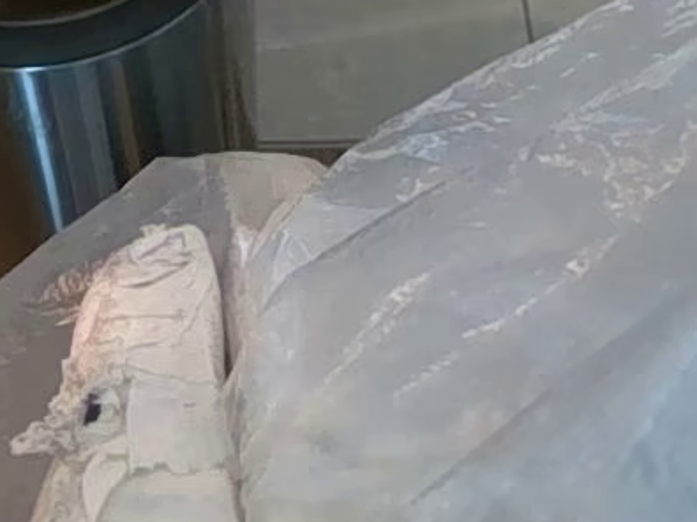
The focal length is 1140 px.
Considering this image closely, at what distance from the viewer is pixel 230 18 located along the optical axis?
1.898ft

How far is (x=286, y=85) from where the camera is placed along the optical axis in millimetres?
893

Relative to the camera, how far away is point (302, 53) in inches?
35.81

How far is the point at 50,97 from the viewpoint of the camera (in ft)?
1.701

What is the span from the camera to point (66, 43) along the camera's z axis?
0.502 m

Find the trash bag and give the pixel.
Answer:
(657, 279)

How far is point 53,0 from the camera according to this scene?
2.259 ft
